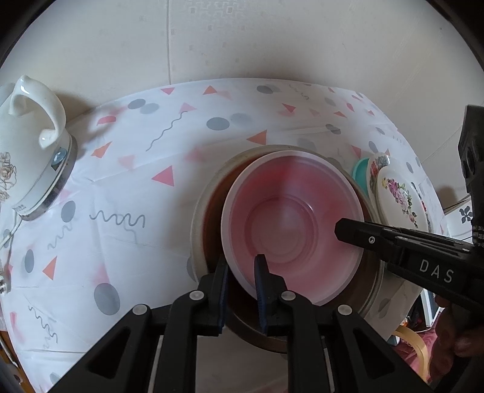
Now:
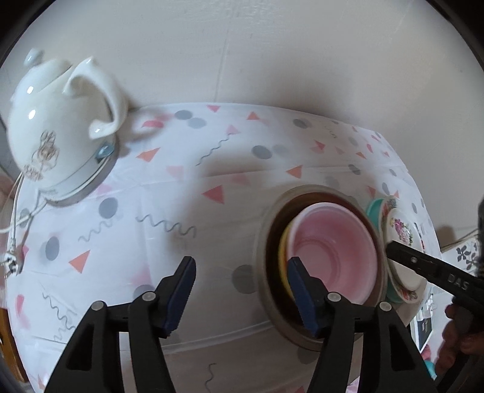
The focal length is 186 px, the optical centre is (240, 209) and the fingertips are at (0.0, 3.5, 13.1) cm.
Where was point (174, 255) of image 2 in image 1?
[126, 248]
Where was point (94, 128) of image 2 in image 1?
[42, 138]
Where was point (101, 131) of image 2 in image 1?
[48, 140]
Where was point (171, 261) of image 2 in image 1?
[124, 254]
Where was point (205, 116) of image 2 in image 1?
[158, 100]
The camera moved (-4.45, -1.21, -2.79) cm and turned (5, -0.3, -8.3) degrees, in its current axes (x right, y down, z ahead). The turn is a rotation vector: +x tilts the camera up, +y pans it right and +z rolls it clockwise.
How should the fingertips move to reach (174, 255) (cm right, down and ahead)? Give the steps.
Same point in image 1: (126, 248)
Lens distortion: too large to triangulate
Depth by eye ≈ 17.0 cm
Right of the camera ≈ -6.4 cm
Down from the camera ≈ 4.5 cm
Offset = (right, down, depth) - fingertips = (-6.4, 4.5, 17.0) - (0.0, 3.5, 13.1) = (-6.4, 1.0, 3.9) cm
Is that point where the fingertips would close? no
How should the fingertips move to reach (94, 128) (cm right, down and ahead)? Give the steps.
Same point in image 1: (42, 138)
Lens distortion: too large to triangulate
Depth by eye ≈ 13.6 cm
Right of the camera ≈ -15.3 cm
Down from the camera ≈ -8.5 cm
Offset = (right, down, depth) - fingertips = (-15.3, -8.5, 13.6) - (0.0, 3.5, 13.1) = (-15.3, -12.0, 0.5) cm
Is that point where the fingertips would close? no
